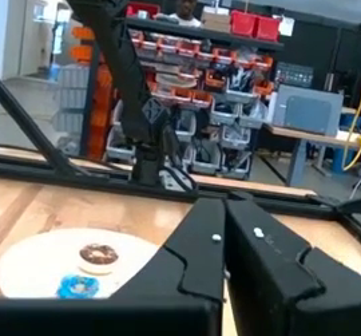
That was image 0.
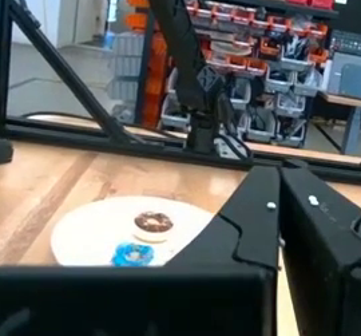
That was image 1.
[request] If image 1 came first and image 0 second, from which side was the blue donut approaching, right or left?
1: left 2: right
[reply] 2: right
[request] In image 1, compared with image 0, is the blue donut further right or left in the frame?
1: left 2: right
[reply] 2: right
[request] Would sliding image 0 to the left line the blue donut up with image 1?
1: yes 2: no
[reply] 2: no
